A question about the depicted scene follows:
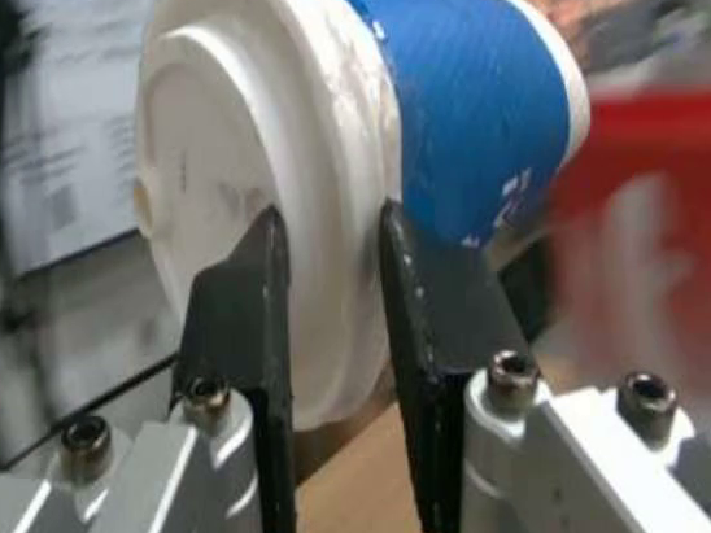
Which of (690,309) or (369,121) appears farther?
(690,309)

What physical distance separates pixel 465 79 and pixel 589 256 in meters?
0.355

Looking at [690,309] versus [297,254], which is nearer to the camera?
[297,254]

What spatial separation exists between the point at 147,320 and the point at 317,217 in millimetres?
2985

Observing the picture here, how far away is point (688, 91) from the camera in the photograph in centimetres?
38.2

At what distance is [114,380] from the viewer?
2.827 meters

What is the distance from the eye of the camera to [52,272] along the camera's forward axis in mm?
2567

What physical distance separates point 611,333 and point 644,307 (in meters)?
0.034

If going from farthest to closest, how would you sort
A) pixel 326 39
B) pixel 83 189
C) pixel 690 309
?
pixel 83 189
pixel 690 309
pixel 326 39

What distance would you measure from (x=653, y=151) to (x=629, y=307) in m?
0.087

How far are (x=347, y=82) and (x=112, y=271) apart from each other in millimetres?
2887

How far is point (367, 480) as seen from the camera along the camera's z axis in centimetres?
70.6

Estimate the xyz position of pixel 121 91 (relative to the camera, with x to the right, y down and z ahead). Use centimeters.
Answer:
(-97.5, -54.5, 253.1)

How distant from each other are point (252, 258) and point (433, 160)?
0.165ft

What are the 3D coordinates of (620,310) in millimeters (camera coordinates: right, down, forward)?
(179, 22, 462)

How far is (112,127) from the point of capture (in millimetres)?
2528

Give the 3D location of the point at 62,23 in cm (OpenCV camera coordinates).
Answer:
(-115.5, -71.7, 235.7)

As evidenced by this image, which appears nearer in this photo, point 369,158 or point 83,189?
point 369,158

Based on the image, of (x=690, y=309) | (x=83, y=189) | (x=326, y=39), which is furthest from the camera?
(x=83, y=189)

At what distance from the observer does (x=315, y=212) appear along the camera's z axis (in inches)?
4.85

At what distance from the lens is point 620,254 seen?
0.451m

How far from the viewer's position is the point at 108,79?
8.198ft

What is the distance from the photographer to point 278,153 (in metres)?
0.121
